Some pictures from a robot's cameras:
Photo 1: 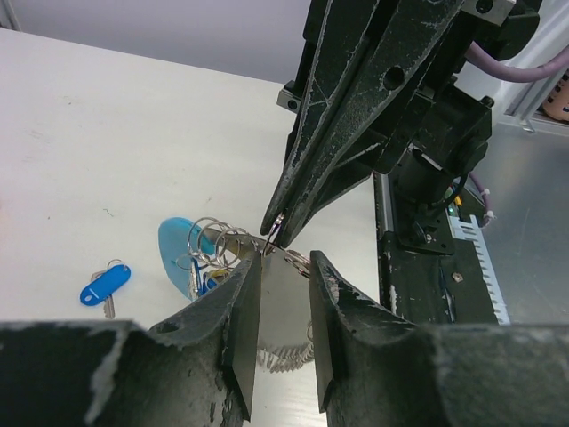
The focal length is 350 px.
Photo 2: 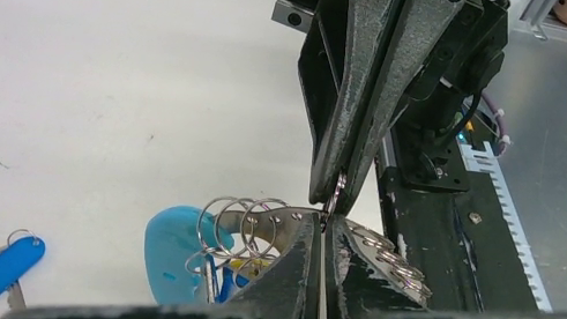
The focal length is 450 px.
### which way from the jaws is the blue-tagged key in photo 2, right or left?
left

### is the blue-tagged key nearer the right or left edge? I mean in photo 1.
left

